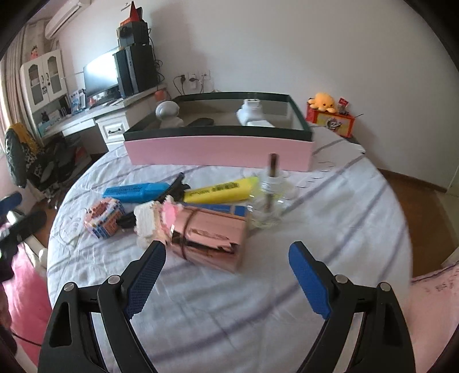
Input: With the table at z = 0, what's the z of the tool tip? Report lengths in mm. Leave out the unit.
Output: 20
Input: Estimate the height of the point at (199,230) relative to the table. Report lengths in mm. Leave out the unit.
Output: 36
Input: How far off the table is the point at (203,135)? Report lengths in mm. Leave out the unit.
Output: 45
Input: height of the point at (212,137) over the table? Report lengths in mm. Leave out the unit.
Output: 42
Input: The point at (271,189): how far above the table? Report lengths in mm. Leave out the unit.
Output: 38
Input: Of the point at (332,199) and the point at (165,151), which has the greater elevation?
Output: point at (165,151)
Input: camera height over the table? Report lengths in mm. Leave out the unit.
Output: 136
